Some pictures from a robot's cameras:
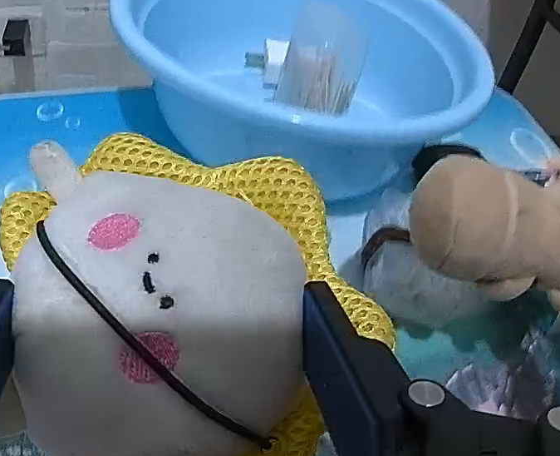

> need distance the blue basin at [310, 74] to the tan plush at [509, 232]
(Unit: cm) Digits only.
16.4
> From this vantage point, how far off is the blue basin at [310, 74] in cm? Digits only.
30.3
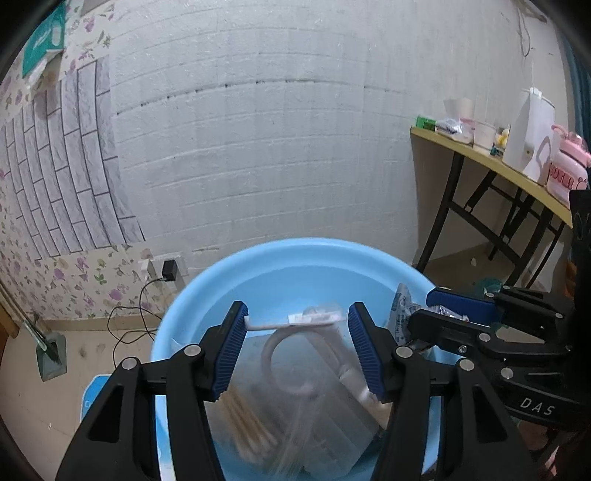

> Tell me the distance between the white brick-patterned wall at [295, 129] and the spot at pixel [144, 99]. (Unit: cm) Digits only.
41.6
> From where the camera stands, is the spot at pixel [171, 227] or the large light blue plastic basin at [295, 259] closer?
large light blue plastic basin at [295, 259]
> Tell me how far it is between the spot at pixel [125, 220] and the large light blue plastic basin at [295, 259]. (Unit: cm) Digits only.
60.9
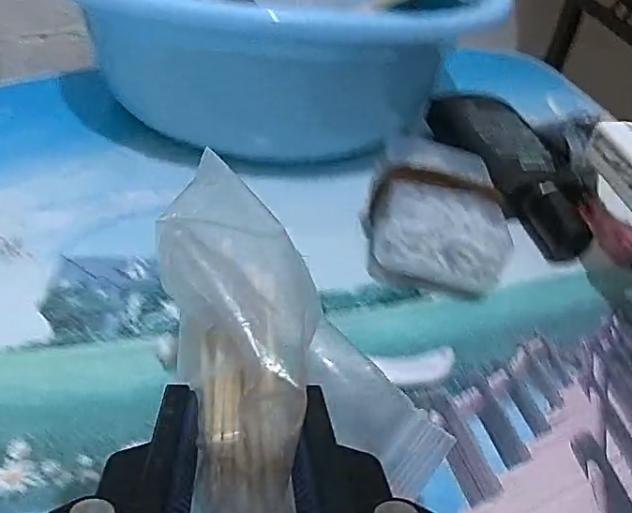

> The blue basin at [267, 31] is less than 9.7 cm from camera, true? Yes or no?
no
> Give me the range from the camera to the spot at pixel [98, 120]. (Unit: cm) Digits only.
29.5
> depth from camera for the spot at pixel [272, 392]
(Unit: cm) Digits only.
11.9
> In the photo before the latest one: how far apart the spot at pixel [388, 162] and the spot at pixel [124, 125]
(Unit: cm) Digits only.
79.9
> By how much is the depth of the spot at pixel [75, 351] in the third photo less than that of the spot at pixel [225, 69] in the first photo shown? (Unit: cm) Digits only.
20.5
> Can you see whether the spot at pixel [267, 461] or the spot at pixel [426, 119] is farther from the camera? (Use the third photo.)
spot at pixel [426, 119]
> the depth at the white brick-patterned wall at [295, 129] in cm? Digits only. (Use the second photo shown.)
54.6
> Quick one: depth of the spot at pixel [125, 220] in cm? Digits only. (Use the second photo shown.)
54.5
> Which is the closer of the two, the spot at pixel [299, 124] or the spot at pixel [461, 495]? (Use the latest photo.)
spot at pixel [461, 495]
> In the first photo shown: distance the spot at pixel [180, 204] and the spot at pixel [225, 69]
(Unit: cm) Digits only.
30.4
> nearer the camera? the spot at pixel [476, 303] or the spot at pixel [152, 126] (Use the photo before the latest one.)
spot at pixel [476, 303]
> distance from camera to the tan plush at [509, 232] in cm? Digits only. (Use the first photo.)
19.3
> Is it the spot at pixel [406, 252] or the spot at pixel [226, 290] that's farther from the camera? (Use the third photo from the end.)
spot at pixel [406, 252]
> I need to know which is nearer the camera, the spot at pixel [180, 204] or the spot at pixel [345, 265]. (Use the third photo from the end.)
spot at pixel [180, 204]
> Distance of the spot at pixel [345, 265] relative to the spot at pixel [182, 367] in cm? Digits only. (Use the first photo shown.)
21.3
